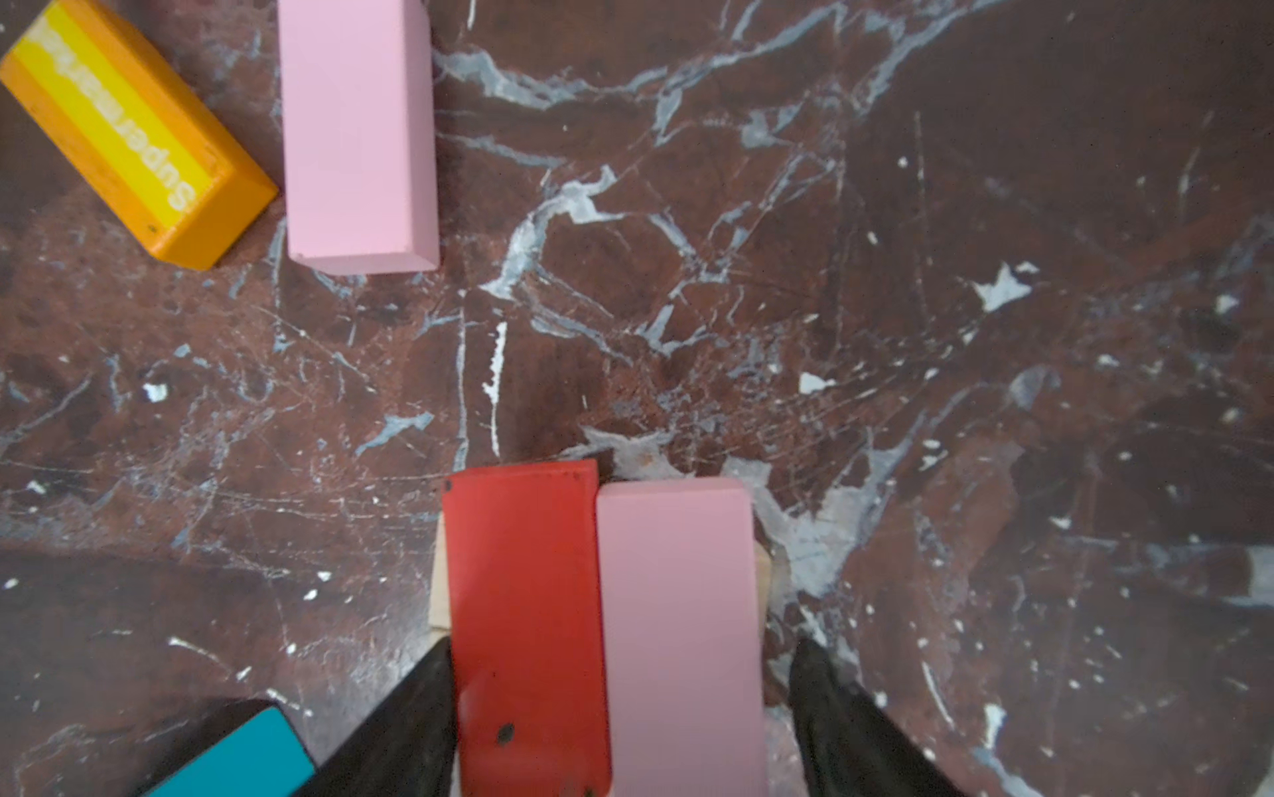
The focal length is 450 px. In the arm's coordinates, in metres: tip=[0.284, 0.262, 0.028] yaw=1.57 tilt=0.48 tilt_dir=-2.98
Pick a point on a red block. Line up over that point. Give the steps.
Red block: at (525, 606)
Going straight down, the gripper lands at: (616, 658)
Gap right in the picture ≈ -0.017 m
Gap up in the picture ≈ 0.014 m
Picture right, in the arm's axes = (cos(yaw), sin(yaw)) = (cos(1.57), sin(1.57)) = (0.001, 1.000)
Picture up, in the arm's axes = (-sin(yaw), cos(yaw)) = (-1.000, 0.001)
Move = gap right · picture right + gap up · picture up = -0.017 · (0.001, 1.000) + 0.014 · (-1.000, 0.001) = (-0.014, -0.017) m
Target = tip + move = (0.284, 0.262) + (-0.014, -0.017) = (0.270, 0.245) m
Length of the move = √((-0.014)² + (-0.017)²) = 0.022 m
Lined up before moving (within 0.02 m)? 0.022 ≥ 0.02, so no
